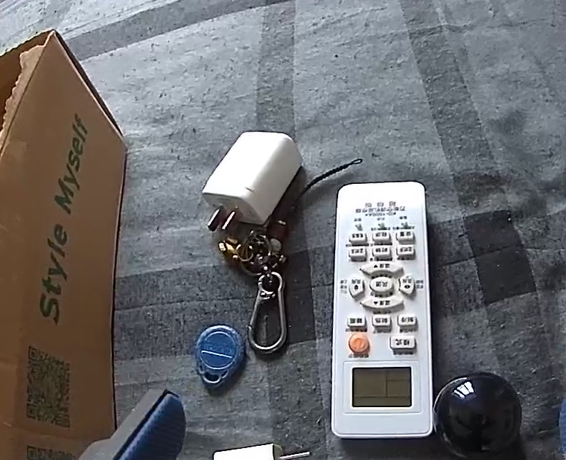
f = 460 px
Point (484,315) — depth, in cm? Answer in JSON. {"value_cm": 20.7}
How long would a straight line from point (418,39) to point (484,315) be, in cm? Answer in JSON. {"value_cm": 21.7}
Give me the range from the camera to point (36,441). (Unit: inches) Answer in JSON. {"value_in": 6.4}
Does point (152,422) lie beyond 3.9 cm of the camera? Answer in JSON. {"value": true}
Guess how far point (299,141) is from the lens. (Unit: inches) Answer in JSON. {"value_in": 11.5}
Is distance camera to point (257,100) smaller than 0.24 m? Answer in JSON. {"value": false}
